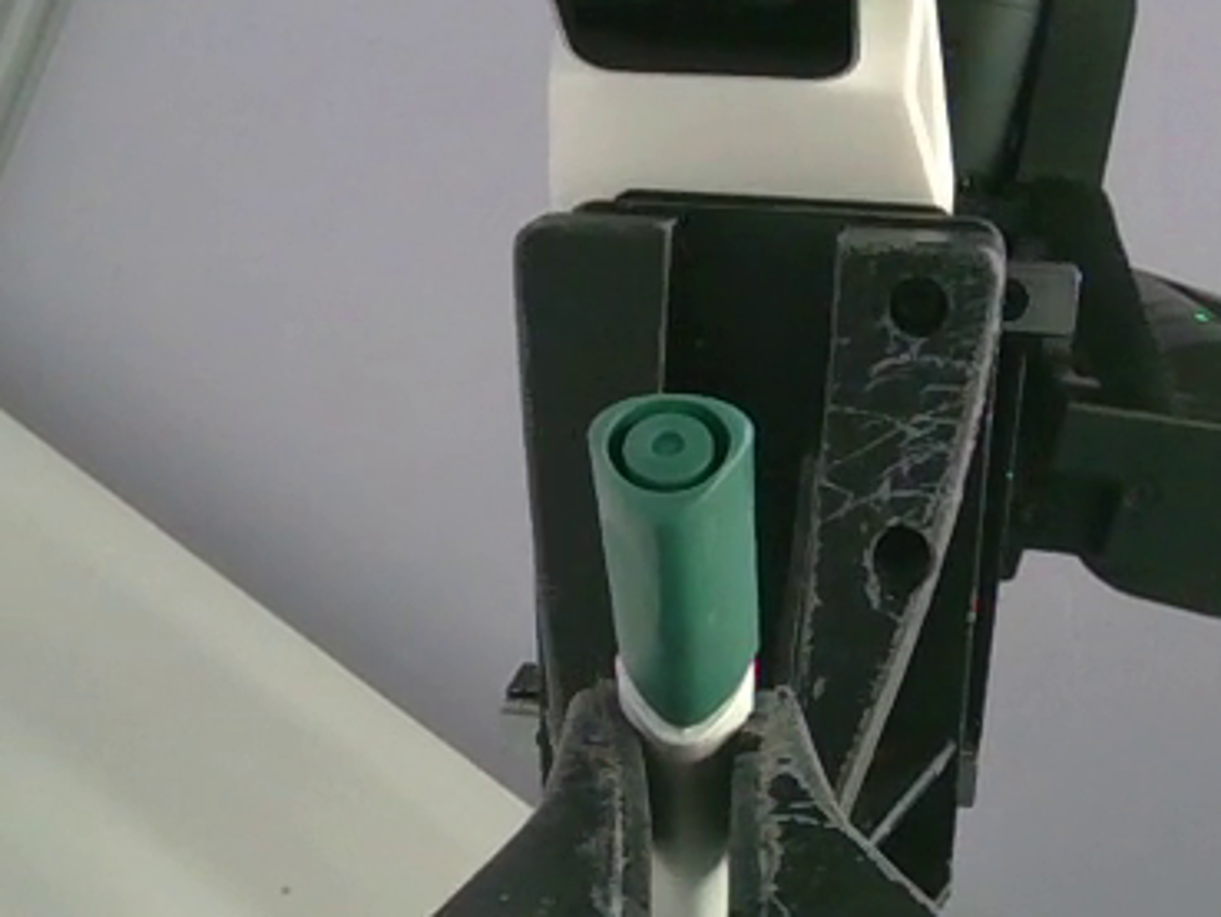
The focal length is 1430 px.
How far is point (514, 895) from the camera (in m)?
0.093
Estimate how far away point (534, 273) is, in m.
0.189
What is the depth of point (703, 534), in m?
0.110
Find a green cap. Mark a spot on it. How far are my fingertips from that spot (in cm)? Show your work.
Where the fingertips would meet: pixel (700, 734), depth ≈ 14.9 cm
Green cap: pixel (673, 441), depth ≈ 11.3 cm
Ahead = object depth − fingertip depth = 11.3 − 14.9 = -3.6 cm
Right of the fingertips ≈ -0.2 cm
Down from the fingertips ≈ -2.7 cm
Total distance = √(ahead² + right² + down²) = √((-3.6)² + (-0.2)² + (-2.7)²) = 4.5 cm
